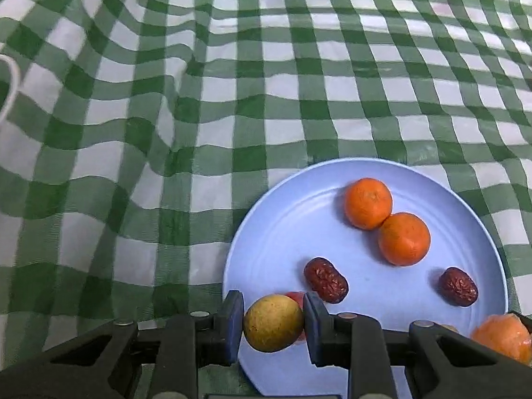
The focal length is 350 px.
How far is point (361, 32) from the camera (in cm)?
37.1
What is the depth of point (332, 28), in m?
0.372
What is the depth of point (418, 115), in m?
0.312
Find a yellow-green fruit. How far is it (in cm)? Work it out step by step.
Pixel: (274, 322)
Endpoints: (273, 294), (273, 352)
Apparent span = 352 - 294 = 58 px
True span ≈ 2.3 cm
Depth = focal length · true span / apparent span = 350 · 2.3 / 58 = 13.9 cm
